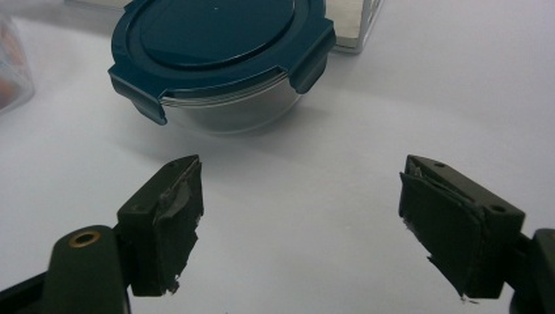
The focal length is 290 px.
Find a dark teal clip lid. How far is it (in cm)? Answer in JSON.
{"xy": [199, 49], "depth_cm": 17.4}
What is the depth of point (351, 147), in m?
0.204
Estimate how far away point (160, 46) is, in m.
0.181
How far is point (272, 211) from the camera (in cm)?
18.7
